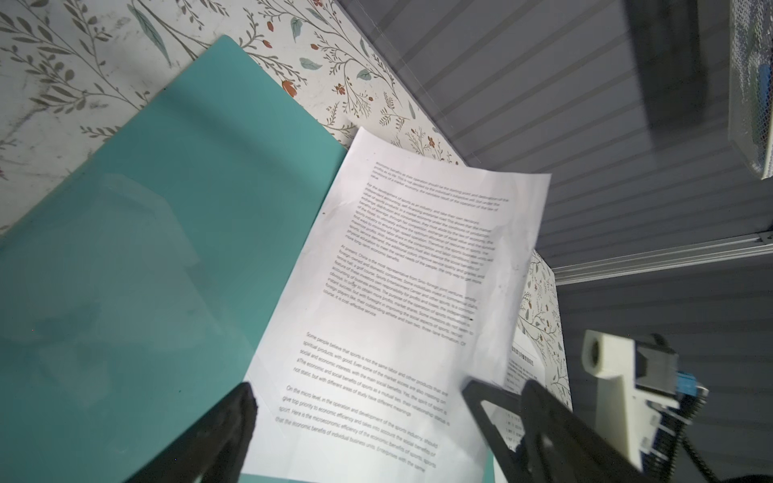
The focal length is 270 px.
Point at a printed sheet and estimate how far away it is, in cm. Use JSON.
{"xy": [401, 292], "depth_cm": 26.2}
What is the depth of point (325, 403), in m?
0.219
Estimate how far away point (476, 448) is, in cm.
23.3
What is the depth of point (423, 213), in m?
0.287
